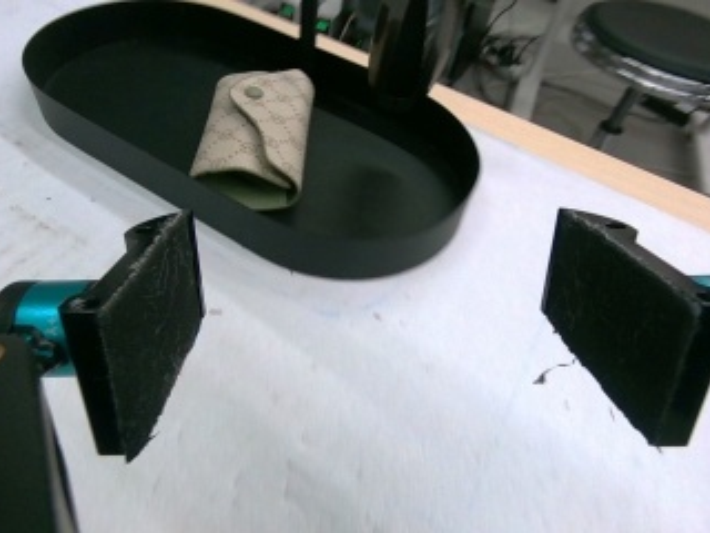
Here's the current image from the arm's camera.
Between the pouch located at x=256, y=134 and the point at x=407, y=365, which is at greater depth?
pouch located at x=256, y=134
